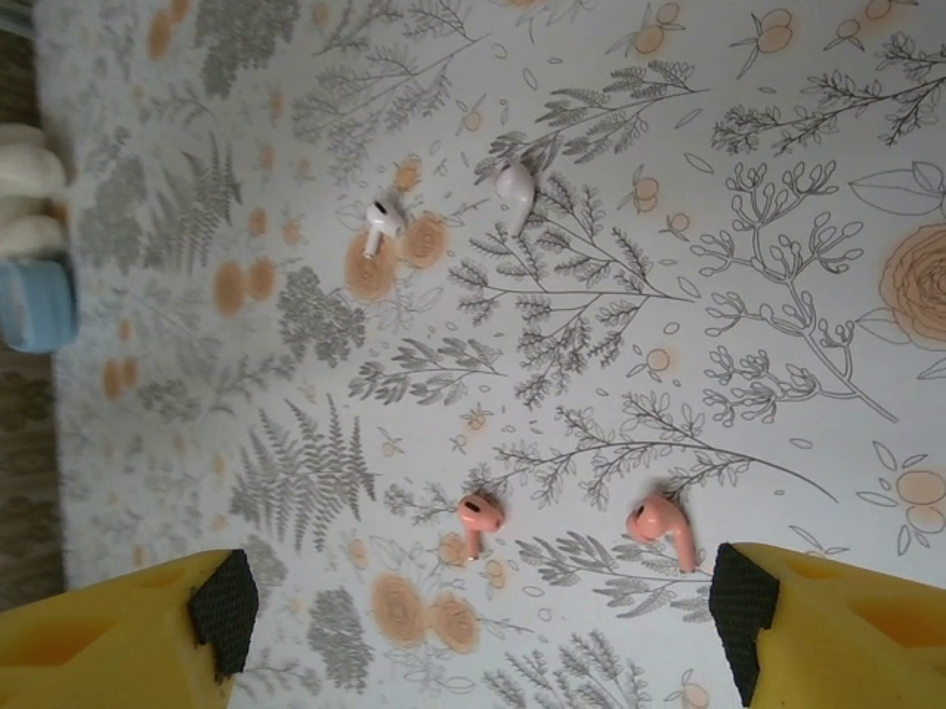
Q: To make space for a caption beside the white earbud at <513, 183>, away from the small pink earbud at <658, 517>, should the image be padded on the left or right edge?
A: Left.
Q: If the picture were rotated 90 degrees to the right, would the white earbud at <513, 183> sit below or above the small pink earbud at <658, 517>?
A: Above.
